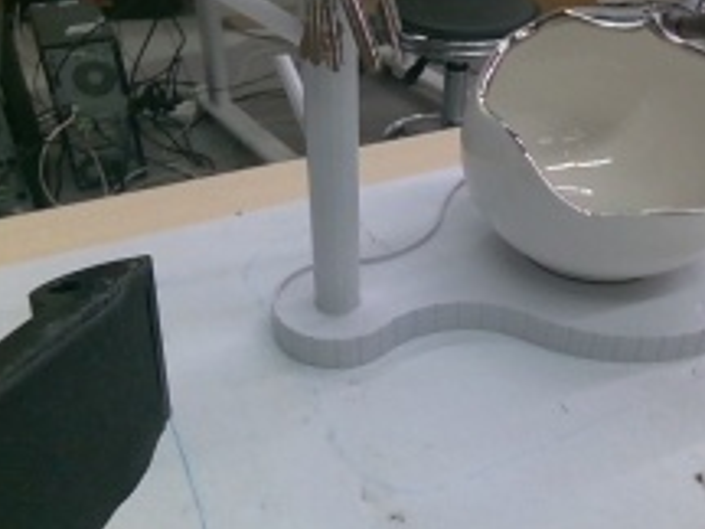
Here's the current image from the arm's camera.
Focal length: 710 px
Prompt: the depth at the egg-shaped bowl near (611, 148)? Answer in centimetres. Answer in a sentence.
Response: The egg-shaped bowl near (611, 148) has a depth from the camera of 36.1cm.

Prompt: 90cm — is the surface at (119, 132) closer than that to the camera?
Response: No

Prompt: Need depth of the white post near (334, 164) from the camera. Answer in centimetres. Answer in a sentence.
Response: The z-distance from the camera to the white post near (334, 164) is 27.4cm.

